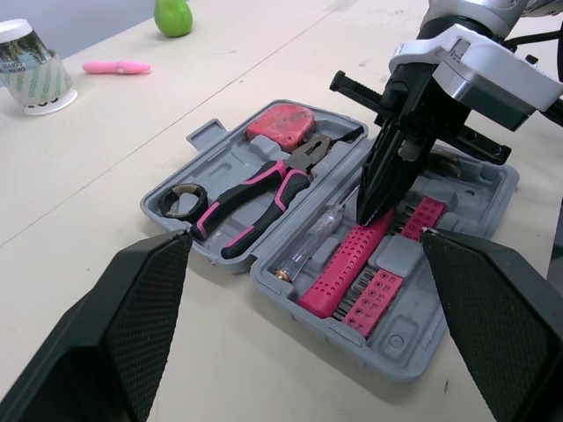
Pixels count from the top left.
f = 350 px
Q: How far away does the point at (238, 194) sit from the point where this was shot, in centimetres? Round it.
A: 29 centimetres
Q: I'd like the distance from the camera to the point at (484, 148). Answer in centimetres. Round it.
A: 22 centimetres
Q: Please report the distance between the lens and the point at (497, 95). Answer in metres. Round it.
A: 0.15 metres
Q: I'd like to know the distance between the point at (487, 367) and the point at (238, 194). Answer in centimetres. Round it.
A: 24 centimetres
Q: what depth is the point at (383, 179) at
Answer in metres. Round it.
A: 0.24 metres
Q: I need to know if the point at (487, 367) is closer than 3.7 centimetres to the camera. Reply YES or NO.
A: NO
